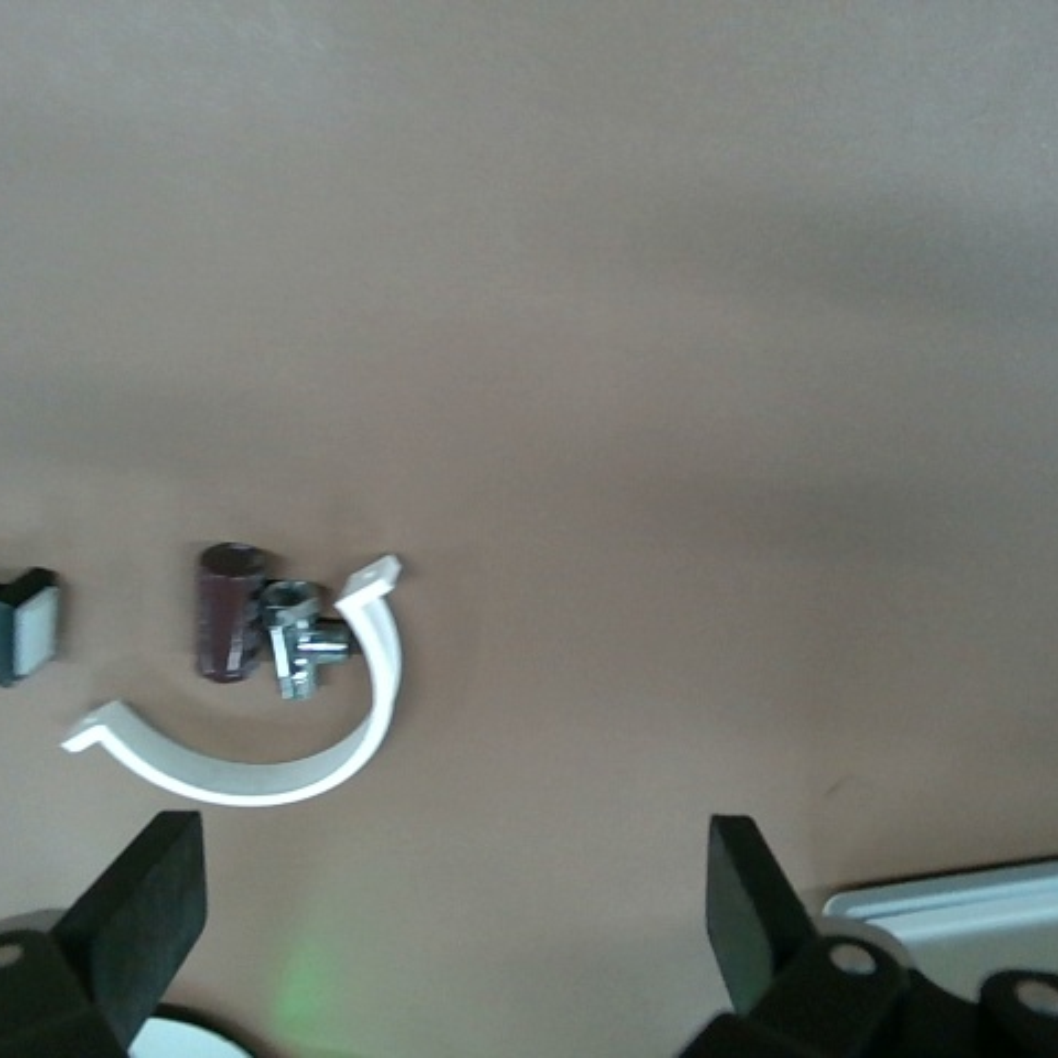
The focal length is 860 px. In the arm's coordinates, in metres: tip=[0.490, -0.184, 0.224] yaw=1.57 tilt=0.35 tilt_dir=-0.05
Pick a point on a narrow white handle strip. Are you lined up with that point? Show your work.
Narrow white handle strip: at (153, 754)
Spot straight below the gripper: (494, 454)
Gap right in the image: about -0.180 m
Gap up in the image: about -0.160 m
Image right, in the arm's axes = (cos(yaw), sin(yaw)) = (cos(1.57), sin(1.57)) = (0.001, 1.000)
Image up, in the arm's axes = (-sin(yaw), cos(yaw)) = (-1.000, 0.001)
Move = gap right * image right + gap up * image up = -0.180 * (0.001, 1.000) + (-0.160) * (-1.000, 0.001) = (0.160, -0.180) m
New position = tip + move = (0.490, -0.184) + (0.160, -0.180) = (0.650, -0.364) m
Length of the move = sqrt(0.160^2 + (-0.180)^2) = 0.241 m
Lined up (within 0.02 m)? 0.241 >= 0.02, so no
